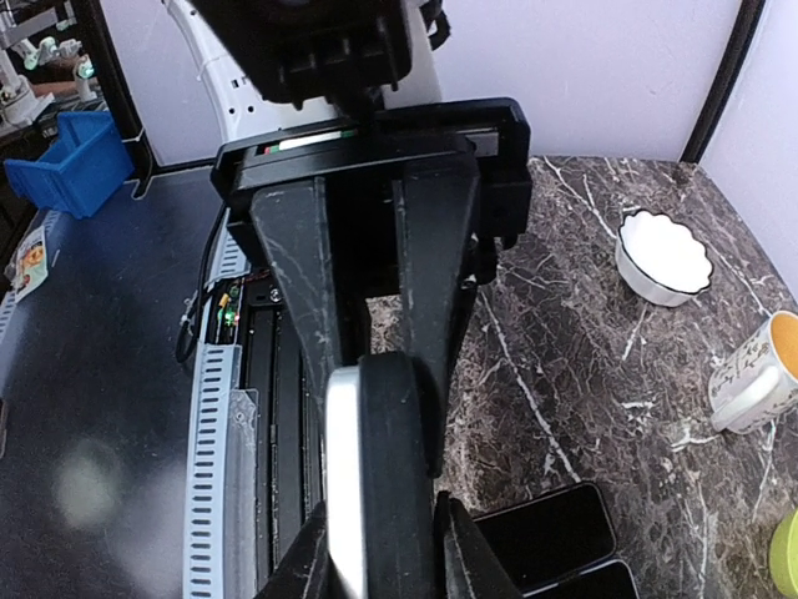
[request] Suppose someone exchanges the positions of the phone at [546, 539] and the white mug; where would the phone sit relative to the white mug in the photo, right or left?
[reply] Right
[request] If a bug swapped left and right in a detector, which object would it wrongly call the right one, the phone or the white mug?
[reply] The phone
[request] If the robot collected items in top-down order as shown in the photo, which of the white mug or the phone would be collected later?
[reply] The phone
